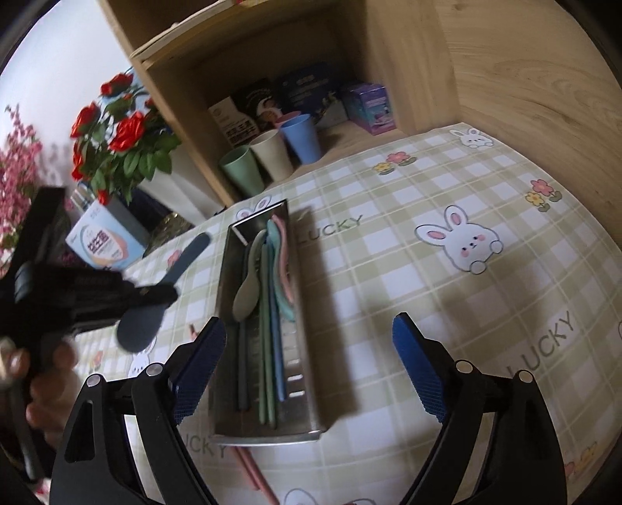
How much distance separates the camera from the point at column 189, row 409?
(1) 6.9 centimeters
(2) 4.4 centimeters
1

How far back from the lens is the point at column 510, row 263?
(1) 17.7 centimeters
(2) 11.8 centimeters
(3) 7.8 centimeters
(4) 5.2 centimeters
1

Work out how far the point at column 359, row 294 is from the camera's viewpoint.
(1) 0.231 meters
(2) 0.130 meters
1

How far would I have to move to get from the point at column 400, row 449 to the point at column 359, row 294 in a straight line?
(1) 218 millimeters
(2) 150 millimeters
2

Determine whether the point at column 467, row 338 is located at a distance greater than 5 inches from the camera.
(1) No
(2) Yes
2

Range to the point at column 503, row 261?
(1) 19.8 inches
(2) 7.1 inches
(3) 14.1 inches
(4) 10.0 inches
2

